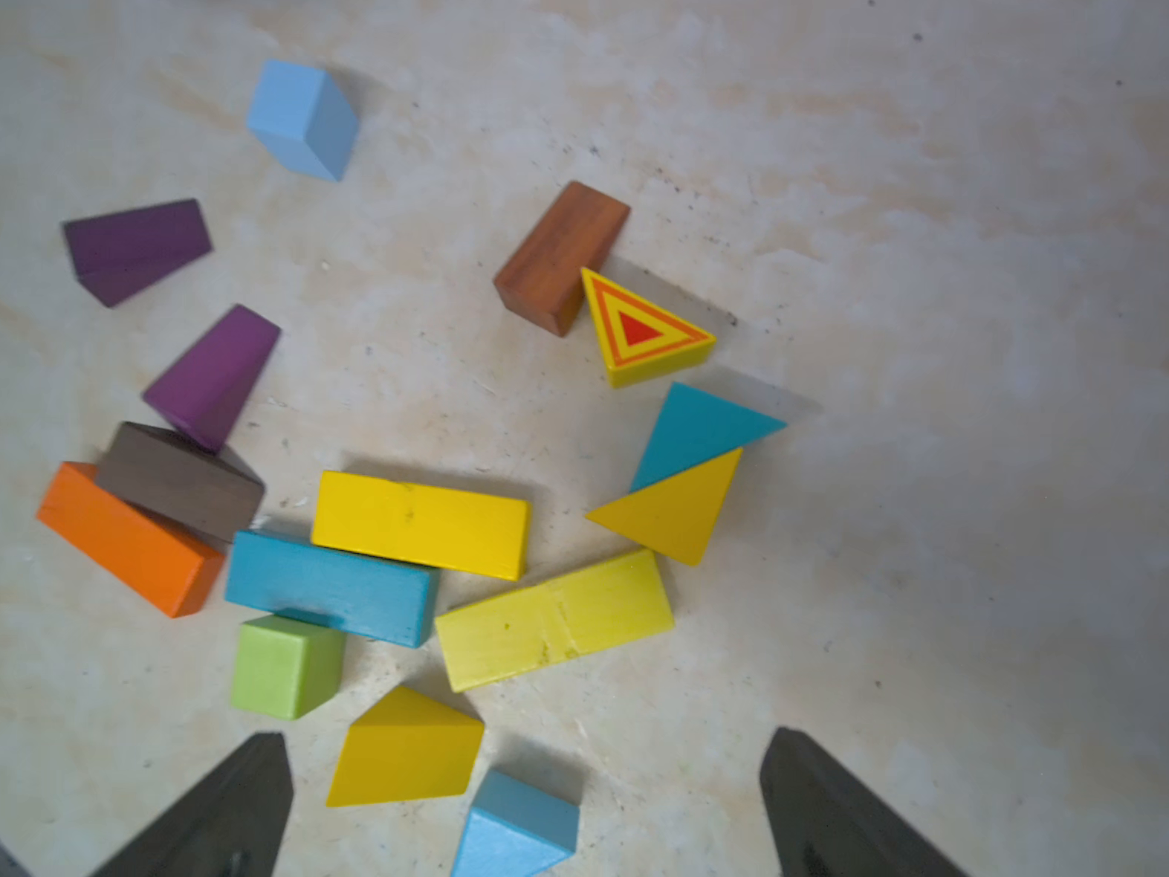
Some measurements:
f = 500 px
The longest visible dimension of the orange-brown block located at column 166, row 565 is 9.0 cm.
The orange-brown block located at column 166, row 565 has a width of 2.9 cm.
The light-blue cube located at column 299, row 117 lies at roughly 20.9 cm from the camera.
